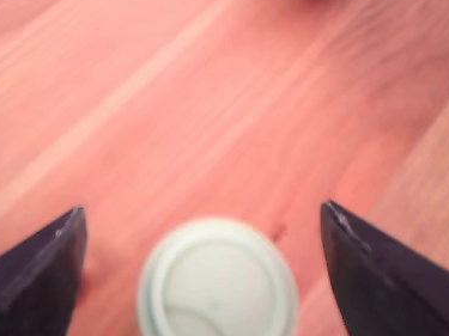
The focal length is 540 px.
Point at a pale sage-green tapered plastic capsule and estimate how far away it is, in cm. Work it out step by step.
Position in the image: (216, 299)
Edge pixels: (137, 300), (297, 300)
Size in pixels = 297 - 137 = 160 px
Physical size ≈ 3.6 cm
Depth = focal length × physical size / size in pixels = 540 × 3.6 / 160 = 12.2 cm
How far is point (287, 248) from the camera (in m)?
0.168
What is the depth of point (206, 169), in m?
0.181
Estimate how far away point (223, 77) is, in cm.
20.1
